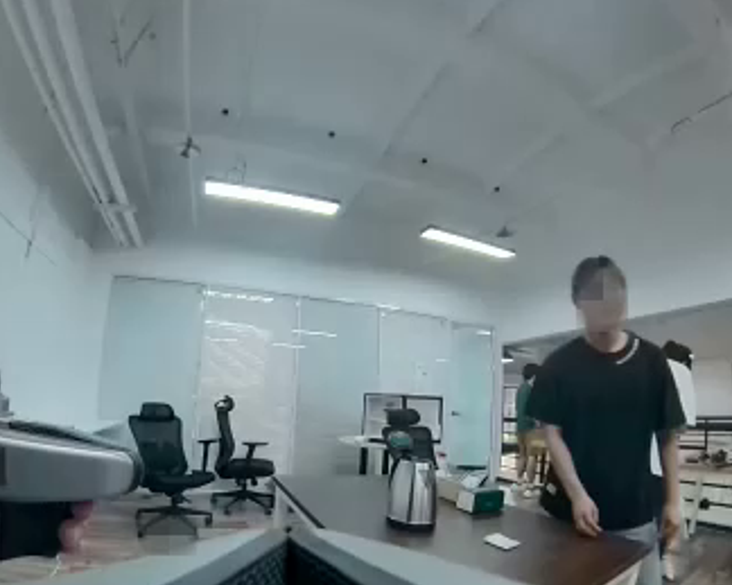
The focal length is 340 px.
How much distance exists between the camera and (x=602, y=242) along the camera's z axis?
4236mm

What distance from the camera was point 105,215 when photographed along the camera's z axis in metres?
2.716

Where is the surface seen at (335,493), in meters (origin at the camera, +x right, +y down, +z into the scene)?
(-0.100, 0.804, 1.218)

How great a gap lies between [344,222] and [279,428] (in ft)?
9.224

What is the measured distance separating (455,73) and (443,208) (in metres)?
1.930

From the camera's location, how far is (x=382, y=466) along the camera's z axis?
11.678 ft

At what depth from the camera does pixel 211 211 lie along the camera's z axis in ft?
12.903

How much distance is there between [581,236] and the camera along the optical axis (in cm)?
453.1

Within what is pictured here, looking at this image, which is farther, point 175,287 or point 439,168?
point 439,168

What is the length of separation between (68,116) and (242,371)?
290.9 cm

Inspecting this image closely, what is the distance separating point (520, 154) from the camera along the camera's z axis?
3765mm

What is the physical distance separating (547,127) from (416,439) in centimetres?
329.0

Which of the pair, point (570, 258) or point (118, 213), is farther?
point (570, 258)

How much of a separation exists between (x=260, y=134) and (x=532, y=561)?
3.828 m

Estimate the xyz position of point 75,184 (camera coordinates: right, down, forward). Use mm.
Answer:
(-2725, -1216, 2622)

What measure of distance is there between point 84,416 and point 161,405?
963 millimetres

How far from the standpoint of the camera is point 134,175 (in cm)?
337.9

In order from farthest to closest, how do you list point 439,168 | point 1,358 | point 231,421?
point 439,168 > point 231,421 > point 1,358

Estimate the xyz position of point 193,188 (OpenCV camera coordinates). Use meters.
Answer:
(-1.617, -1.068, 3.058)

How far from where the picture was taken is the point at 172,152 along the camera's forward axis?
3255mm

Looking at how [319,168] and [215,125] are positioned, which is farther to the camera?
[319,168]

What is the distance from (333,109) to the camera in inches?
126.38

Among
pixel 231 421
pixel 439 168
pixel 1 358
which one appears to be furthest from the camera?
pixel 439 168
